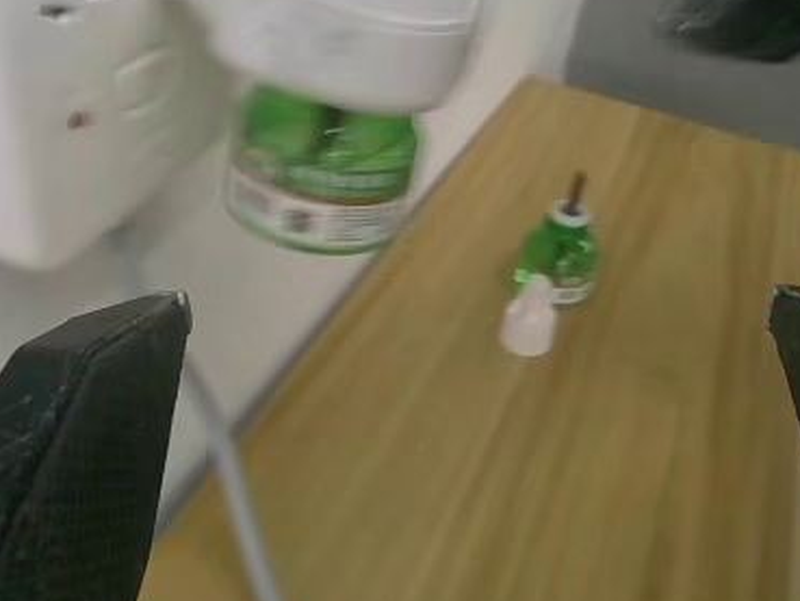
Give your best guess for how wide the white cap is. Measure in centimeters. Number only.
2.7
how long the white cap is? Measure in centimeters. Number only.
4.3
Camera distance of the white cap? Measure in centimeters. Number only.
42.7
